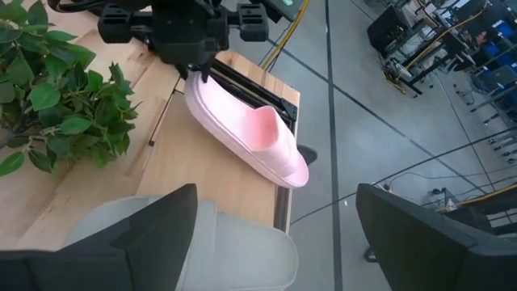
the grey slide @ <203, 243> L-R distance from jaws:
0.063 m to the left
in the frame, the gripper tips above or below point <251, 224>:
above
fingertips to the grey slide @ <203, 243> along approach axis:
0.112 m
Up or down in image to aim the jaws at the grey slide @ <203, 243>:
down
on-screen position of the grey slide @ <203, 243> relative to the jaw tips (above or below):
below
